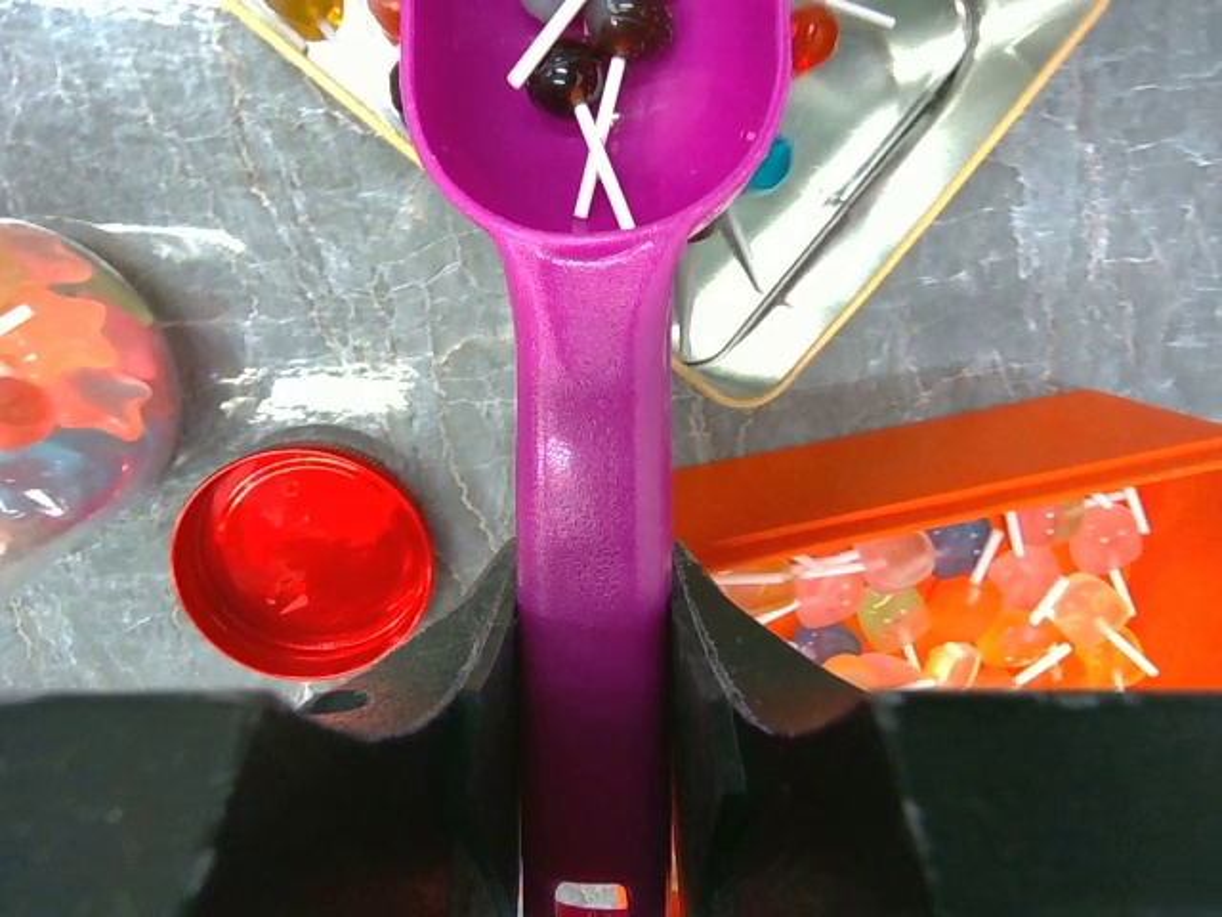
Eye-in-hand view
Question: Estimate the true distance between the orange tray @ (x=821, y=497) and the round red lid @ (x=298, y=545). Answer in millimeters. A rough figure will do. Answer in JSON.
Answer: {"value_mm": 138}

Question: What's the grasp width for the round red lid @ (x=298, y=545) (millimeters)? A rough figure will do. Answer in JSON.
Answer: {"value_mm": 65}

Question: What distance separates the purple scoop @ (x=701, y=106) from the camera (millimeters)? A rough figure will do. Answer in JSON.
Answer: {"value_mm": 123}

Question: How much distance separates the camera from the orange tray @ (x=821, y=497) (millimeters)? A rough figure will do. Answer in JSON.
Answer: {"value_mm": 183}

